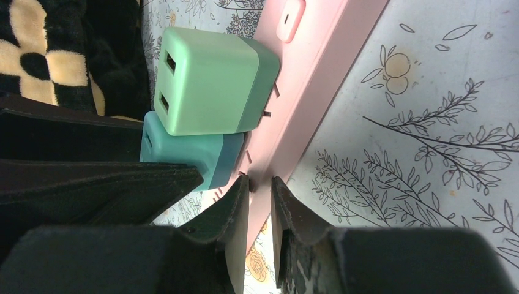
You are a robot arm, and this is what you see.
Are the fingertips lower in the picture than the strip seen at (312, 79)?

yes

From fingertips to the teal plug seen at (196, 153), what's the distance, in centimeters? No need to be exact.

4 centimeters

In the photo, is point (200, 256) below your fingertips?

yes

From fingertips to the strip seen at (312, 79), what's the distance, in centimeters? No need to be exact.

7 centimeters

